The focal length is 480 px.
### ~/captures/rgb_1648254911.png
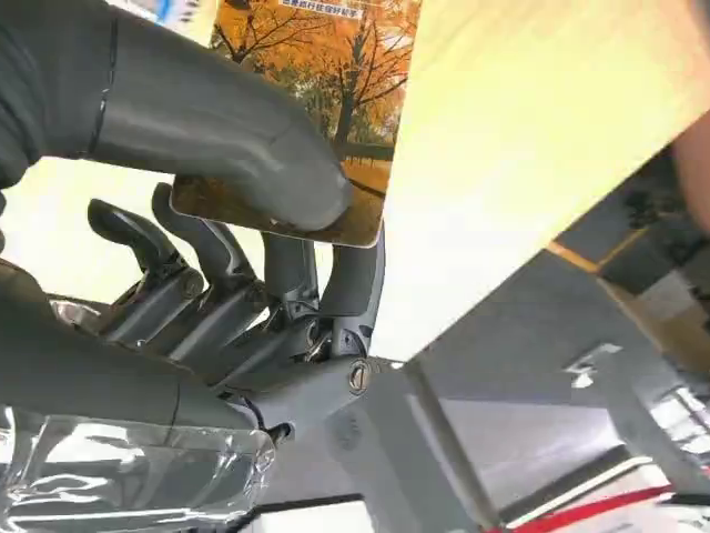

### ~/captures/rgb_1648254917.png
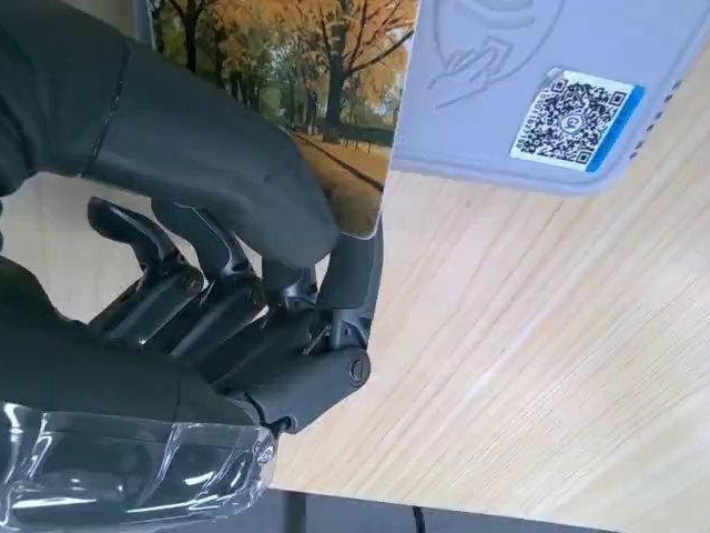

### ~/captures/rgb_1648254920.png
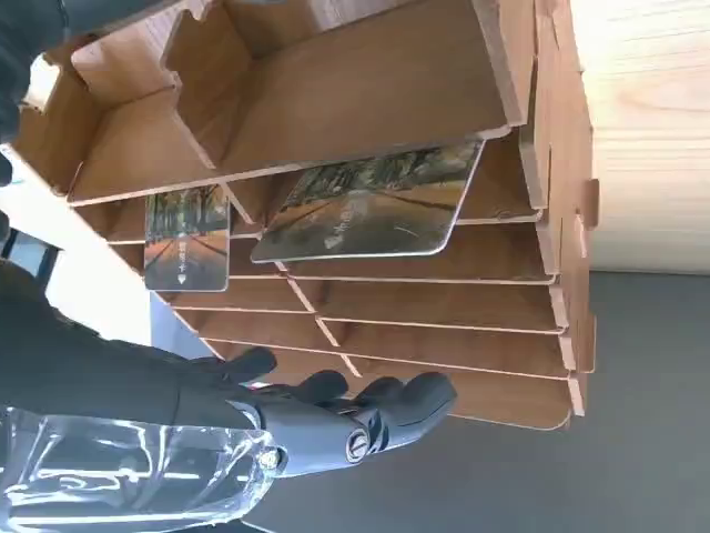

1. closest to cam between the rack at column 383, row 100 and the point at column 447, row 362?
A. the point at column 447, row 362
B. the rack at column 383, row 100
B. the rack at column 383, row 100
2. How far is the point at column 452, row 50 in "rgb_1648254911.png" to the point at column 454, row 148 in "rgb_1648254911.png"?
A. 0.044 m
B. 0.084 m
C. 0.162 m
B. 0.084 m
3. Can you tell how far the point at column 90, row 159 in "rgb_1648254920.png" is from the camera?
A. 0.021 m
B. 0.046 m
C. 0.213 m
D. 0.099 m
C. 0.213 m
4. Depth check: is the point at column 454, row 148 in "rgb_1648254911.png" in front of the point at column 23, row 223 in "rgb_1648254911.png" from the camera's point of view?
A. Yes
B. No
B. No
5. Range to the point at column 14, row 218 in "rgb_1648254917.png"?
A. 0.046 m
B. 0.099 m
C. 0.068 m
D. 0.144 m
D. 0.144 m
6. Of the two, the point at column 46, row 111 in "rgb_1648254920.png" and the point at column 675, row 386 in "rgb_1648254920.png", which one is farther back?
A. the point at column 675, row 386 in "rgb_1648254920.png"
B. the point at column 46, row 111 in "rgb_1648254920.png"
A. the point at column 675, row 386 in "rgb_1648254920.png"
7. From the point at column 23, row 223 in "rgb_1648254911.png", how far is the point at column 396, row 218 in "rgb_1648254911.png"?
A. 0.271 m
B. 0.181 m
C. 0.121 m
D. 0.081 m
A. 0.271 m
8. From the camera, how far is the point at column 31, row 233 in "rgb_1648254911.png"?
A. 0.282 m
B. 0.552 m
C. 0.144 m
A. 0.282 m
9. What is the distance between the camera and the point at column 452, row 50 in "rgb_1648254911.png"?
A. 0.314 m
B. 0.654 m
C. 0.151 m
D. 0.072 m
A. 0.314 m
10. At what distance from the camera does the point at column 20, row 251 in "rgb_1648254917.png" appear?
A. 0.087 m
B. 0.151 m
B. 0.151 m
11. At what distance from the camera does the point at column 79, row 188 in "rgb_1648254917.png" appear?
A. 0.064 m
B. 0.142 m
B. 0.142 m
